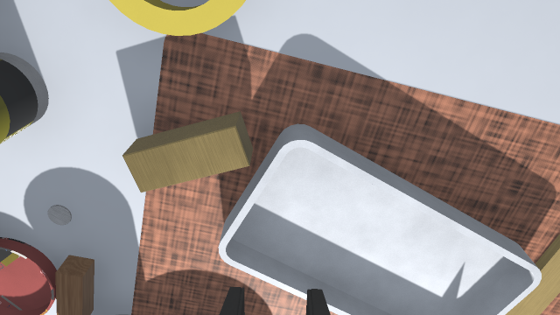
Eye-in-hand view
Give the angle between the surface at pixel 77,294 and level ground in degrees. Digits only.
1
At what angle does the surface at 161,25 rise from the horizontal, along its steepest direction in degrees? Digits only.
0
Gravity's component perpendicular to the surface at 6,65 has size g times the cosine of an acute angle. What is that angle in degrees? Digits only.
90
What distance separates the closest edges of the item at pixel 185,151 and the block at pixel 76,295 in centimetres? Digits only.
11.5
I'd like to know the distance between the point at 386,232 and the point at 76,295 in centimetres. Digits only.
28.5
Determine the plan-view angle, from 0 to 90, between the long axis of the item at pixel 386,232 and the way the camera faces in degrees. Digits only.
62
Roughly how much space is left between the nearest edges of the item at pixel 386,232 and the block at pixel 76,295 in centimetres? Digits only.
12.9
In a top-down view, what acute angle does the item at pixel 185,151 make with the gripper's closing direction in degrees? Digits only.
17
